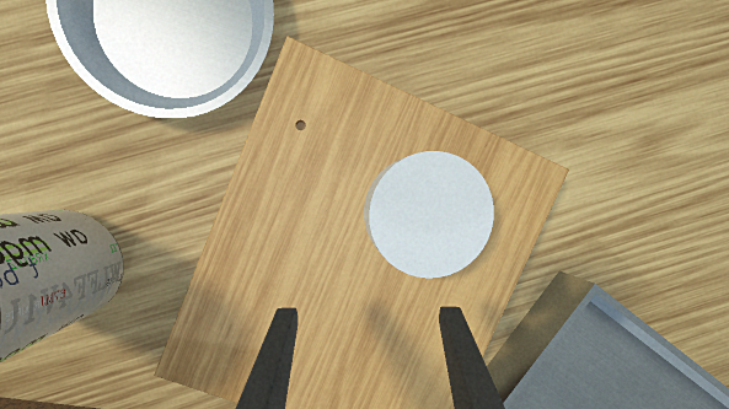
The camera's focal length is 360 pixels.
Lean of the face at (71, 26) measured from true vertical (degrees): 30°
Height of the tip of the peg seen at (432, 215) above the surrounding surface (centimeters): 2 centimetres
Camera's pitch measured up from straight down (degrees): 7°
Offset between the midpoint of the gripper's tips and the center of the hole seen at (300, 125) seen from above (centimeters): 7 centimetres
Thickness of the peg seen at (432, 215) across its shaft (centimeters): 5 centimetres
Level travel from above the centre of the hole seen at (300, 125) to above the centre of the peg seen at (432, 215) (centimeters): 7 centimetres
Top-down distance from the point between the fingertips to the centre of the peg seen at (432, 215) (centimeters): 4 centimetres
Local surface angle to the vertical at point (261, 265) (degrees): 90°
